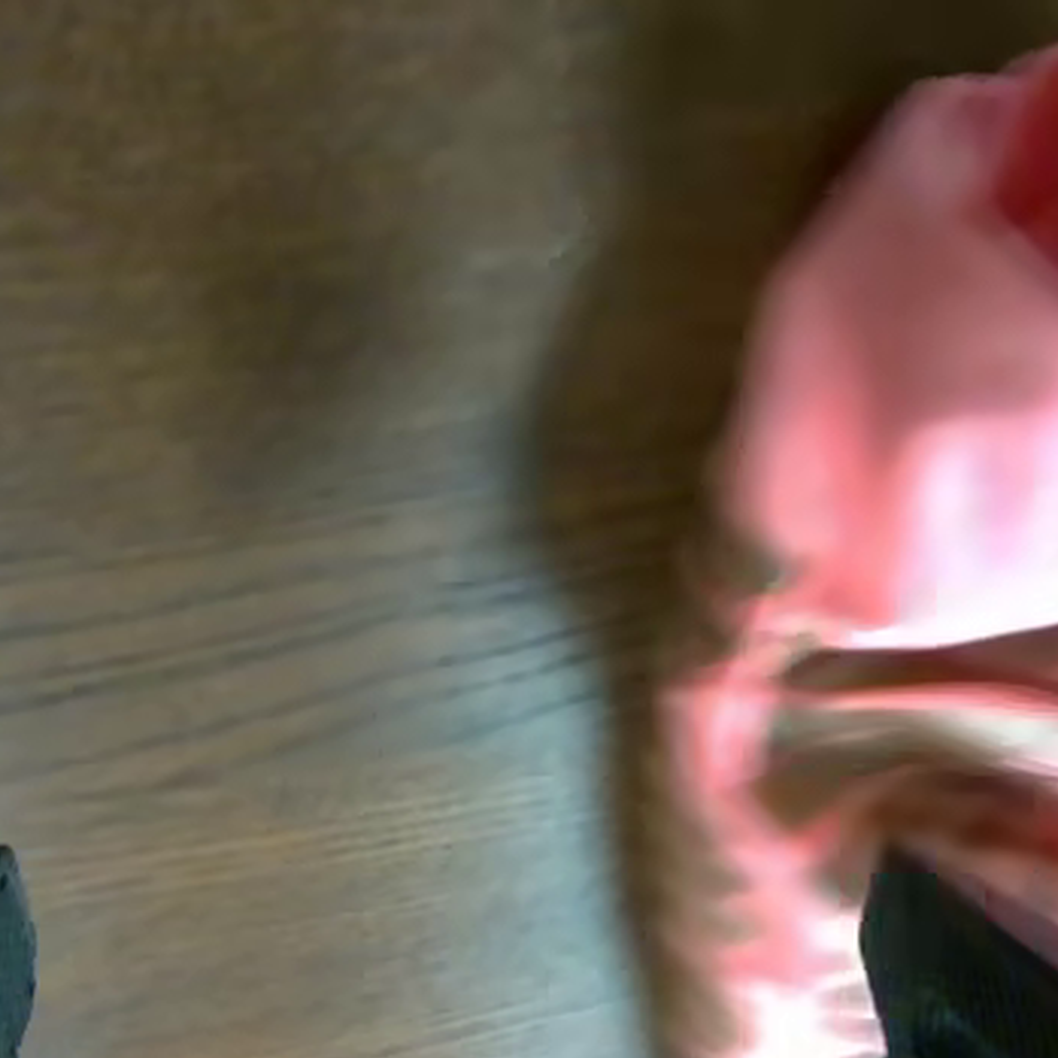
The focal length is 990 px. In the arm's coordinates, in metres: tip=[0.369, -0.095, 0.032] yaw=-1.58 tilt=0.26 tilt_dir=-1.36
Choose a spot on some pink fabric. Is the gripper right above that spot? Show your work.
Pink fabric: at (1014, 392)
Going straight down, the gripper lands at: (367, 674)
Error right in the image ≈ 0.075 m
Error up in the image ≈ 0.041 m
Image right, in the arm's axes = (cos(yaw), sin(yaw)) = (cos(-1.58), sin(-1.58)) = (-0.009, -1.000)
Image up, in the arm's axes = (-sin(yaw), cos(yaw)) = (1.000, -0.009)
Move = error right · image right + error up · image up = 0.075 · (-0.009, -1.000) + 0.041 · (1.000, -0.009) = (0.040, -0.075) m
New position = tip + move = (0.369, -0.095) + (0.040, -0.075) = (0.409, -0.170) m
Length of the move = √(0.040² + (-0.075)²) = 0.085 m
Lined up (within 0.02 m)? 0.085 ≥ 0.02, so no
